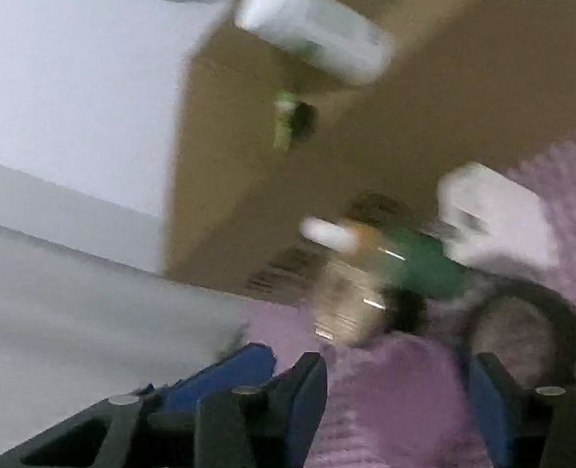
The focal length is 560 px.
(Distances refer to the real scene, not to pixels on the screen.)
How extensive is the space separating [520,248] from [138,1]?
44.21 inches

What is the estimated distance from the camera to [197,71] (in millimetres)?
466

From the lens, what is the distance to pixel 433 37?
0.197m

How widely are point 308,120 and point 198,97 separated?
9.5 centimetres

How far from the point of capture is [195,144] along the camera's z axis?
0.433 metres

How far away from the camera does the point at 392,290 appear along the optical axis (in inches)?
11.61

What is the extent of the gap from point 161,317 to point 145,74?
56.7 centimetres

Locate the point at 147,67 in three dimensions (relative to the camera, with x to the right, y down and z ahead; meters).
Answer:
(-0.295, -0.333, 1.091)

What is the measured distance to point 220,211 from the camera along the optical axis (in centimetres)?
41.9

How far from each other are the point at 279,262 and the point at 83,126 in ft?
2.477

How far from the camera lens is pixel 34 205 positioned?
996 millimetres

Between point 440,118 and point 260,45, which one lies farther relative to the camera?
point 260,45

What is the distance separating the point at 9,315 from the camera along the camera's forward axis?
1117mm

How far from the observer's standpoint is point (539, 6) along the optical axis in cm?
18.2

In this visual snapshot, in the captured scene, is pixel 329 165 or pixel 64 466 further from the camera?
pixel 329 165

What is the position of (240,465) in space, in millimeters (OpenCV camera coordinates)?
(-7, 31, 71)

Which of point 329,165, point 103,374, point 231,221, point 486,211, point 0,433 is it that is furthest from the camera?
point 103,374

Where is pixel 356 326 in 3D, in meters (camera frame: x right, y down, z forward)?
(0.036, 0.049, 0.298)

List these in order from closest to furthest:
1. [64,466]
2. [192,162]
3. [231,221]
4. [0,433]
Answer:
[64,466], [231,221], [192,162], [0,433]

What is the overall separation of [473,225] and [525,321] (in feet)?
0.174

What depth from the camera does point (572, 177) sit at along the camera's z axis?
0.814 feet

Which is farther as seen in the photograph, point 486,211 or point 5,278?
point 5,278

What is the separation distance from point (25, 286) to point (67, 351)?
170 mm
